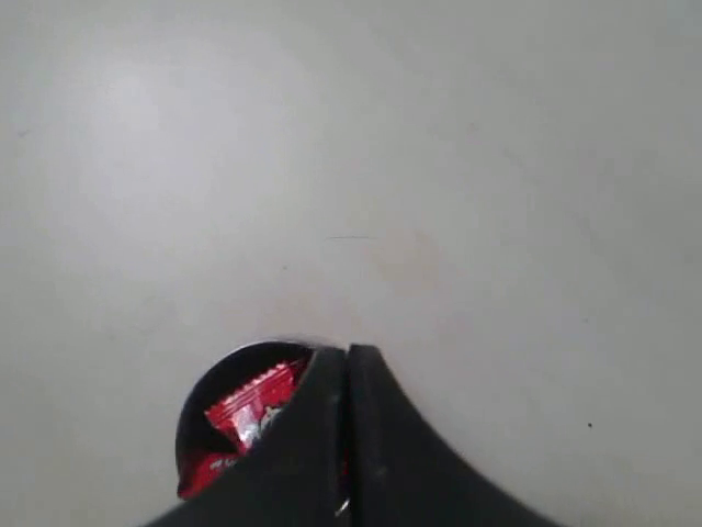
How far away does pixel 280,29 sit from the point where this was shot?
12.0 in
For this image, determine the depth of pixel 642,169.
10.7 in
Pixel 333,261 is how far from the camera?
10.7 in
